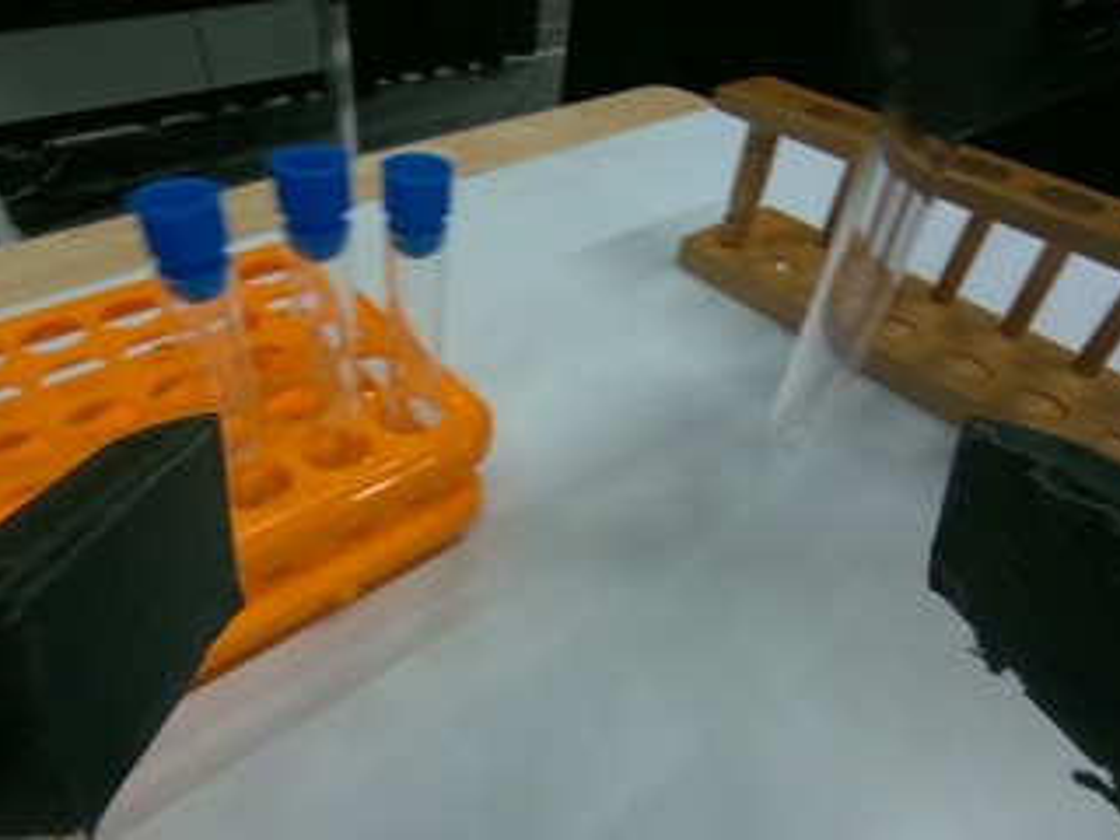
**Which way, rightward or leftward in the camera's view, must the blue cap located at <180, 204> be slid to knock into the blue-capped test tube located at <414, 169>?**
rightward

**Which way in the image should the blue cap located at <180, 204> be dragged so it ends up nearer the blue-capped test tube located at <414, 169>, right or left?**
right

